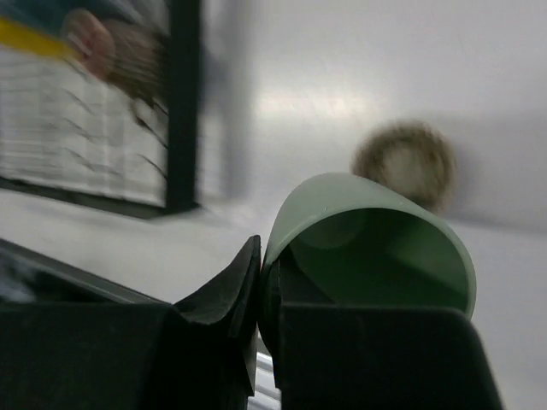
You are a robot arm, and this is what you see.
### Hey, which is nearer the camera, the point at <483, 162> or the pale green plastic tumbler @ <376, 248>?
pale green plastic tumbler @ <376, 248>

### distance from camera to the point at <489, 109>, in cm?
23.9

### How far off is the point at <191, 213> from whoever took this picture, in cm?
36.2

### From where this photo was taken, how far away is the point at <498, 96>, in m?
0.236

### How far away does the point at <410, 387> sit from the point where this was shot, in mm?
29

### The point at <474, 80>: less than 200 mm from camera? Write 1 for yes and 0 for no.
0

